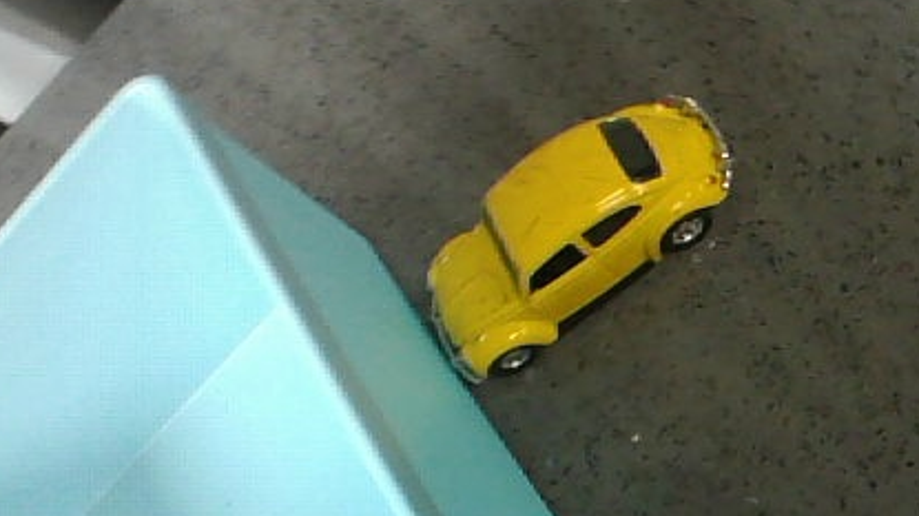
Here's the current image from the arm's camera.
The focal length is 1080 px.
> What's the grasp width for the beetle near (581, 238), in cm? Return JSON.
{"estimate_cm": 4.9}
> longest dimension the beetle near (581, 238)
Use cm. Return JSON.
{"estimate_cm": 11.2}
